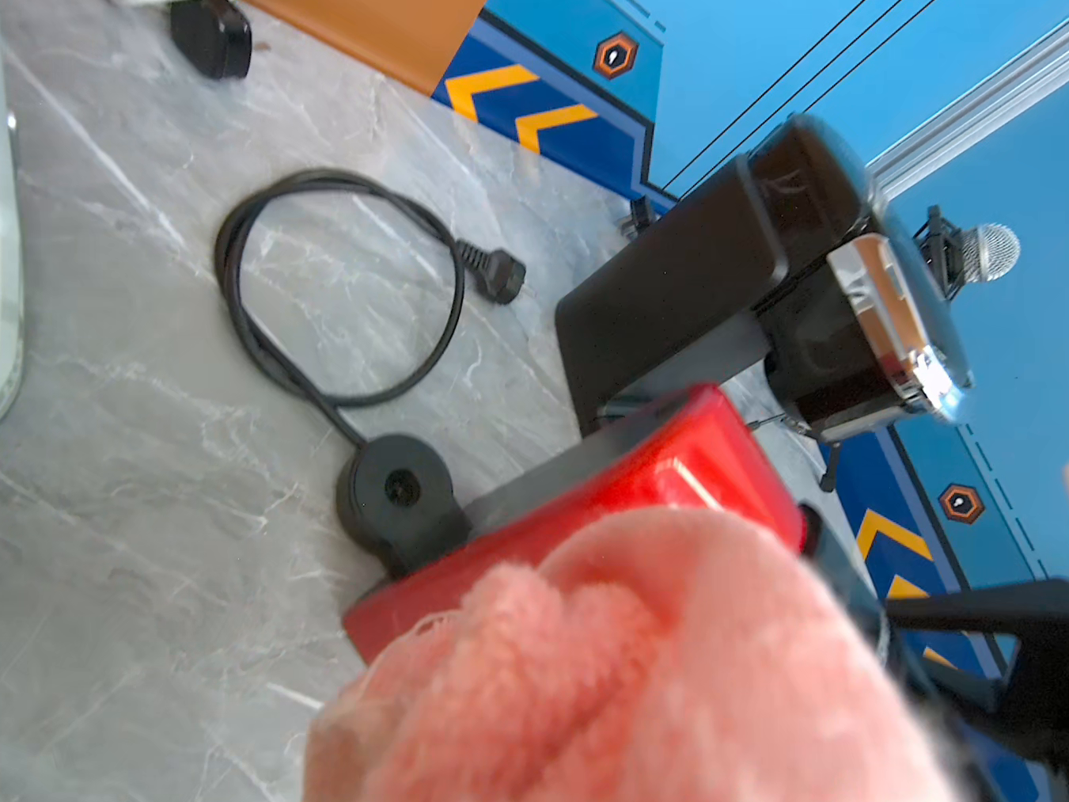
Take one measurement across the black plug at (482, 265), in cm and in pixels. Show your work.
Real size: about 5.7 cm
Edge pixels: (458, 249), (519, 290)
Apparent size = sqrt((519 - 458)^2 + (290 - 249)^2) = 73 px
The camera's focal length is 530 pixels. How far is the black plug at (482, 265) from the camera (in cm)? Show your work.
Distance from the camera = focal length * real size / apparent size = 530 * 5.7 / 73 = 41.4 cm
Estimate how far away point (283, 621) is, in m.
0.240
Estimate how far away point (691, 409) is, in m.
0.168
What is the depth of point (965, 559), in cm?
65.2
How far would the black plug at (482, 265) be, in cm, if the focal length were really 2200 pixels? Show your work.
Distance from the camera = focal length * real size / apparent size = 2200 * 5.7 / 73 = 171.8 cm
